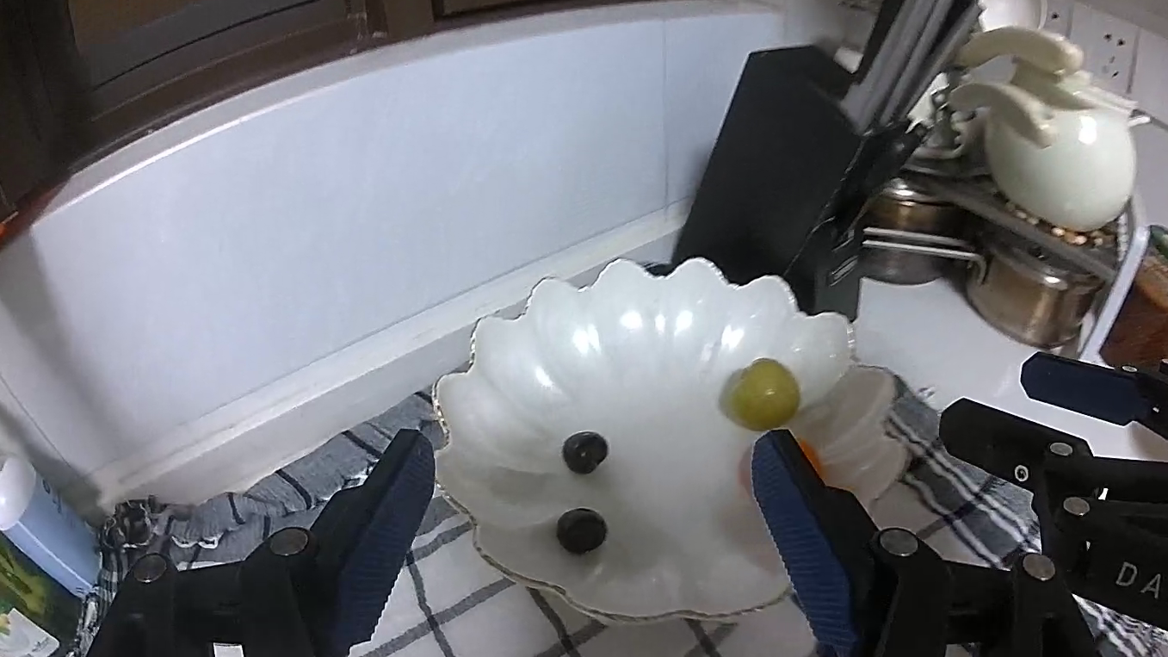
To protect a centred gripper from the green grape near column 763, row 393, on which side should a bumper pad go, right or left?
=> right
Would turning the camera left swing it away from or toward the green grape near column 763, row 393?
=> away from
